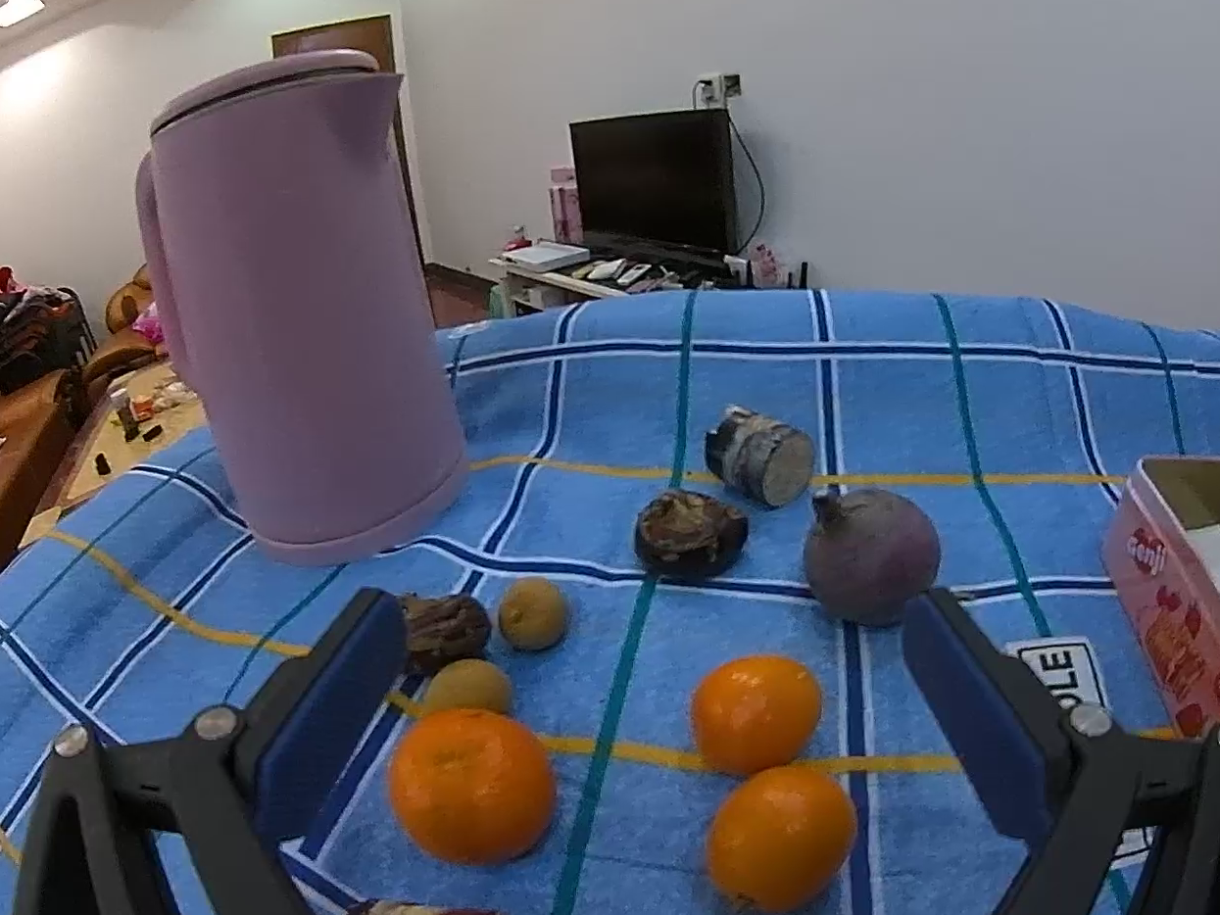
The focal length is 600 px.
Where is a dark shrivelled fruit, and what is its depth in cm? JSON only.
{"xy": [687, 533], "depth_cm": 23.0}
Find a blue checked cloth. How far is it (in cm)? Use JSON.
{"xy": [1002, 413], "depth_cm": 29.2}
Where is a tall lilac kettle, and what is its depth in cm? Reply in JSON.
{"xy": [289, 290], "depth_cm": 21.3}
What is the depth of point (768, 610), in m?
0.218
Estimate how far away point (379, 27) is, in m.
3.296
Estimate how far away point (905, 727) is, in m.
0.162
